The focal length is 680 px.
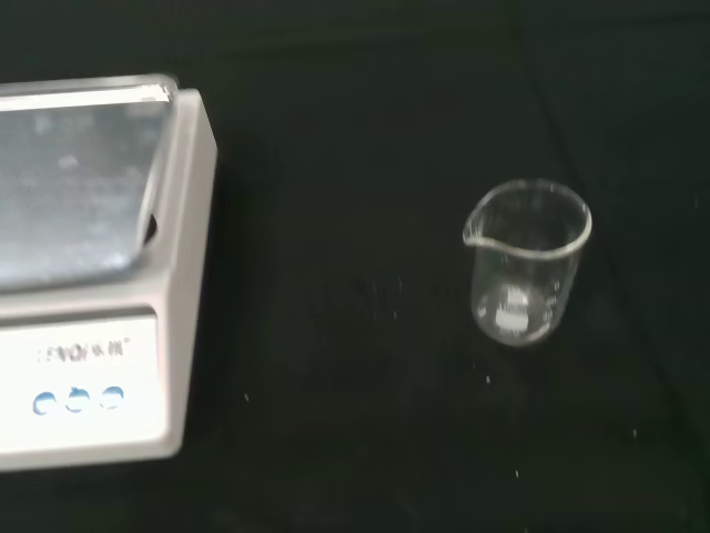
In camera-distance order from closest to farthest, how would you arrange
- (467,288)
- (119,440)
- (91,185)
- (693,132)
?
(119,440) → (91,185) → (467,288) → (693,132)

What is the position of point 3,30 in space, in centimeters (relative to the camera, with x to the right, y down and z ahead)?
(-31.6, -21.2, 60.9)

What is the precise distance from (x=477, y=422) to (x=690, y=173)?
0.236 m

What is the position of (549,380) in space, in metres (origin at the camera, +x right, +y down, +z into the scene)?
(0.099, 0.058, 0.353)

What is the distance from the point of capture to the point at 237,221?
0.439 metres

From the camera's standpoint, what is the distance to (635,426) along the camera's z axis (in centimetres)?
33.3

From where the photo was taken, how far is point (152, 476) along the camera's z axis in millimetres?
329

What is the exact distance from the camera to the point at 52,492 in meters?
0.327

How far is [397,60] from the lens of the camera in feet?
1.798

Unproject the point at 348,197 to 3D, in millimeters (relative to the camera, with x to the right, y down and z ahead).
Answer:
(-6, -47, 449)

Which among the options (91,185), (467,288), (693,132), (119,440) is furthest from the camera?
(693,132)

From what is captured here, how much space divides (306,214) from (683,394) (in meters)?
0.240

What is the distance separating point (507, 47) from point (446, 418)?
339 mm

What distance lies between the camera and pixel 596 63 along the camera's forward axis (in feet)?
1.740

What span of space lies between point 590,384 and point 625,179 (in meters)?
0.162

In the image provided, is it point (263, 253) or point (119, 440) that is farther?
point (263, 253)

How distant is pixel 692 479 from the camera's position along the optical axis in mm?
315

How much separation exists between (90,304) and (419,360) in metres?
0.169

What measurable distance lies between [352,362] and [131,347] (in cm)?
11.3

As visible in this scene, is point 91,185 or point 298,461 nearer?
point 298,461

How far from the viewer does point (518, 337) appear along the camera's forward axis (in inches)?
14.22

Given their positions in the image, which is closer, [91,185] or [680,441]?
[680,441]

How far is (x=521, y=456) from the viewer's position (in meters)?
0.326
